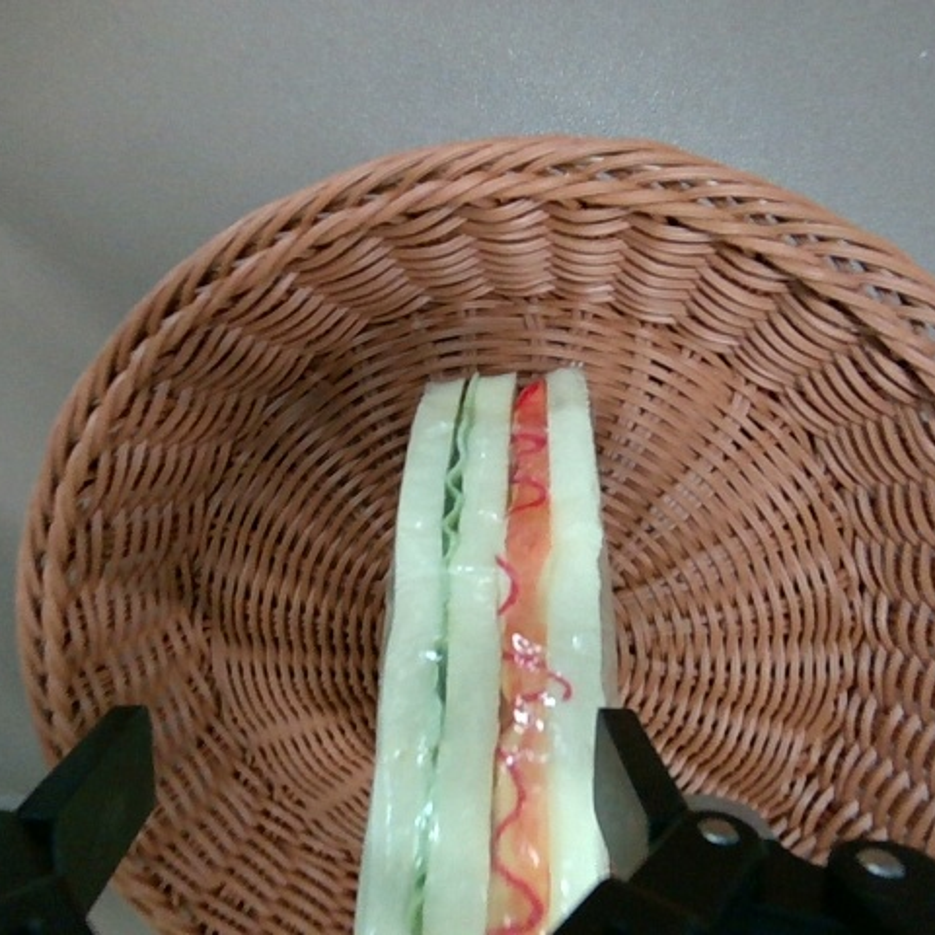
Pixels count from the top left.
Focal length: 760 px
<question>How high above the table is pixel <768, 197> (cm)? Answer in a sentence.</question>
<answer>Its height is 5.6 centimeters.</answer>
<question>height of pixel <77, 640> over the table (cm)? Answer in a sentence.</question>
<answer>Its height is 4.6 centimeters.</answer>
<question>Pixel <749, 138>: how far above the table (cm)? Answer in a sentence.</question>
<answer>Its height is 0.0 centimeters.</answer>
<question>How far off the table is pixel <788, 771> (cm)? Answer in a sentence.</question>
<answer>It's 1.6 centimeters up.</answer>
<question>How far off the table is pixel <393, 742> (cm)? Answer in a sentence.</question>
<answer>Its height is 9.8 centimeters.</answer>
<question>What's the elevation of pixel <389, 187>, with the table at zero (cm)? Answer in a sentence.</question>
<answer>It's 5.2 centimeters up.</answer>
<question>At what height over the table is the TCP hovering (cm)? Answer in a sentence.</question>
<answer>The drop is 9.9 centimeters.</answer>
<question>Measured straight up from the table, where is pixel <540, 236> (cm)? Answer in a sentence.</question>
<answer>Its height is 4.0 centimeters.</answer>
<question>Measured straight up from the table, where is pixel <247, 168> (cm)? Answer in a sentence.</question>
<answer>It's 0.0 centimeters up.</answer>
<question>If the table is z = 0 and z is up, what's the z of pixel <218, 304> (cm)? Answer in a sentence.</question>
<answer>Its height is 5.5 centimeters.</answer>
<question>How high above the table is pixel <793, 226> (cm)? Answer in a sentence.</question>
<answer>Its height is 5.6 centimeters.</answer>
